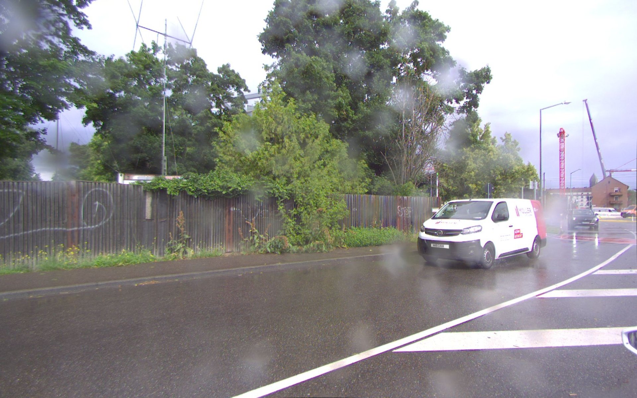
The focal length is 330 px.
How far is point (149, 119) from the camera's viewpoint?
2652cm

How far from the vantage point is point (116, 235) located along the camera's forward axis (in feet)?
28.6

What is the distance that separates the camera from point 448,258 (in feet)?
30.1

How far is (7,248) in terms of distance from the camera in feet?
24.3

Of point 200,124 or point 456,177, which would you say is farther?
point 456,177

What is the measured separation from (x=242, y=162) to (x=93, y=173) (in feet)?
107

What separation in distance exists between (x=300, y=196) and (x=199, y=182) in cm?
372

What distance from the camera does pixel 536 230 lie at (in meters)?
10.8

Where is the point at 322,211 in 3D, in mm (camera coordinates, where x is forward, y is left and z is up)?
(11747, -52, -338)

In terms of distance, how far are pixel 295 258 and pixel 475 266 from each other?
18.0ft

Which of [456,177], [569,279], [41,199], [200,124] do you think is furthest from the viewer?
[456,177]

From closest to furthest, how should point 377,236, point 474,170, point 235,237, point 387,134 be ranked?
1. point 235,237
2. point 377,236
3. point 387,134
4. point 474,170

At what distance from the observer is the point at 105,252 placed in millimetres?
8354

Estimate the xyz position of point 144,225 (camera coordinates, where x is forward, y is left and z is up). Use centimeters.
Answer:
(910, 493, -65)

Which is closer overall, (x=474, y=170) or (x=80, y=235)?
(x=80, y=235)

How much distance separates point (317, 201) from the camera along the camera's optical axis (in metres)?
11.7

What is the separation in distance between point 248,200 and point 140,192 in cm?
324

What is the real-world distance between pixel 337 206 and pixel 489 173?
27512 millimetres

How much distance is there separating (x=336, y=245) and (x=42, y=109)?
14798mm

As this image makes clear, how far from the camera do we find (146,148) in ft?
78.1

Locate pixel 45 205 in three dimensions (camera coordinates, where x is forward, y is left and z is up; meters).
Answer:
(7.84, 6.62, -0.08)

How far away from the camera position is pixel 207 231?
10178mm

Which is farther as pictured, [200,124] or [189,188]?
[200,124]
